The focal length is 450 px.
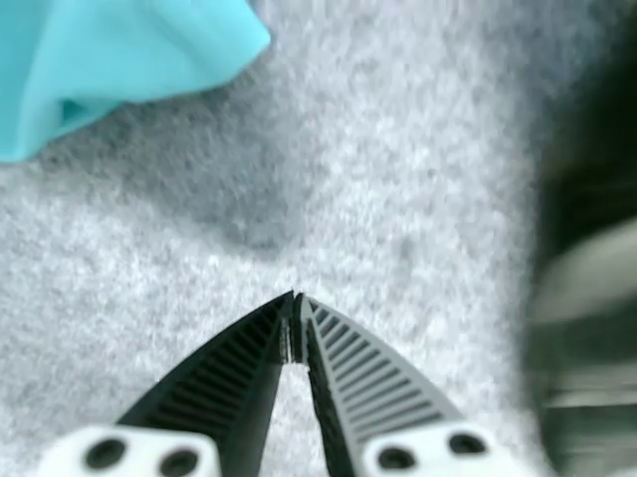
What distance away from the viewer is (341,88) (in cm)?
12.0

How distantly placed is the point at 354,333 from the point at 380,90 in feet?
0.209

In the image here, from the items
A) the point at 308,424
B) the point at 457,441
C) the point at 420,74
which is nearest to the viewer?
the point at 457,441

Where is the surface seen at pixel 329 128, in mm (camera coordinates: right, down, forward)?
(5, -29, 124)

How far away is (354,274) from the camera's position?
0.141 meters

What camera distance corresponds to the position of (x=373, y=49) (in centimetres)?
11.7

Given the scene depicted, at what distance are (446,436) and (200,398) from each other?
4.5 centimetres

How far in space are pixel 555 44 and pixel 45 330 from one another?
6.74 inches

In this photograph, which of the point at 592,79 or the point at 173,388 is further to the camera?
the point at 592,79

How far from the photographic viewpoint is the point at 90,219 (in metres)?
0.133

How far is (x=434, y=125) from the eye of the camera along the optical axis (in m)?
0.124

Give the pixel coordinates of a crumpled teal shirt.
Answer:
(120, 51)

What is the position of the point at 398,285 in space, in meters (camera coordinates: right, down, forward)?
(0.027, 0.016, 0.142)

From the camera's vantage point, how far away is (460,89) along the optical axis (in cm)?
12.0

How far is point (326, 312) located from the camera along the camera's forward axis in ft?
0.382

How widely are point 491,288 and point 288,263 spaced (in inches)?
2.53

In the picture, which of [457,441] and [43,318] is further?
[43,318]

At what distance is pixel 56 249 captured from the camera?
13.7 cm
